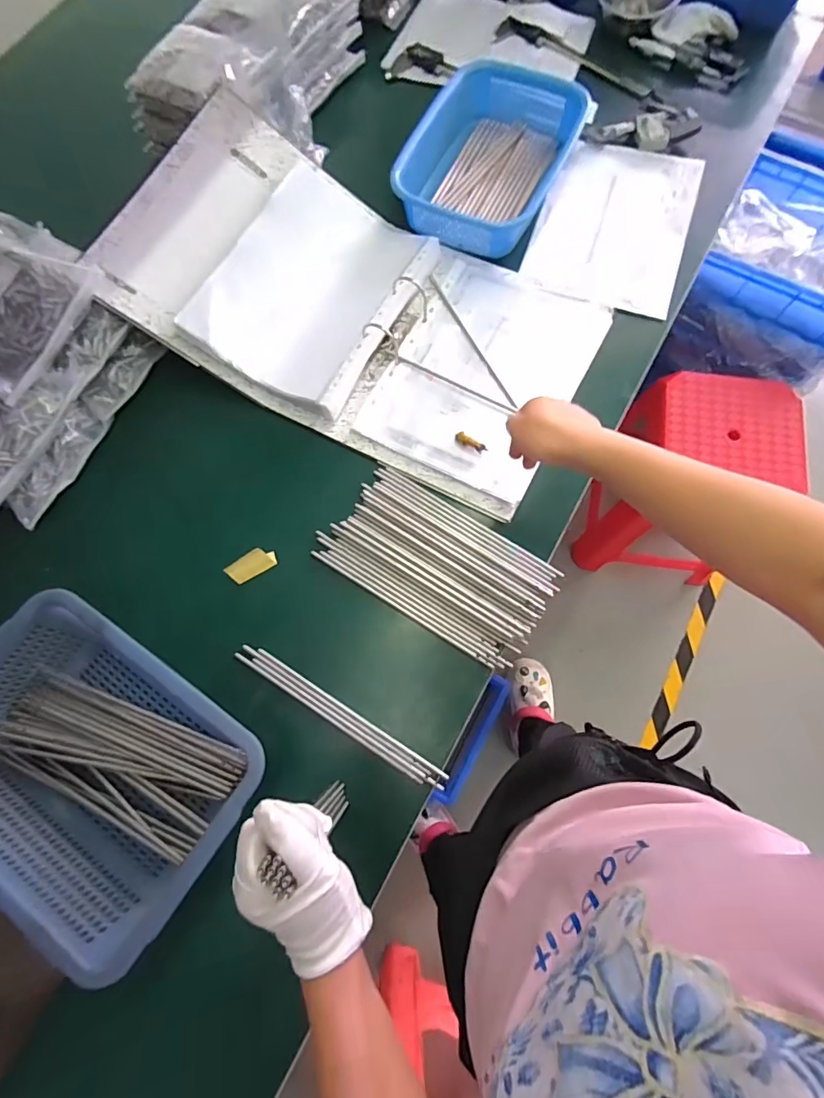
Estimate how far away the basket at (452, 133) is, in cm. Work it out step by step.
Endpoints: (536, 71), (441, 243)
Actual size ≈ 28.2 cm
Size in the image = √((536 − 441)² + (243 − 71)²) = 196 px
Focal length ≈ 500 px
Distance = focal length × actual size / size in the image = 500 × 28.2 / 196 = 71.9 cm
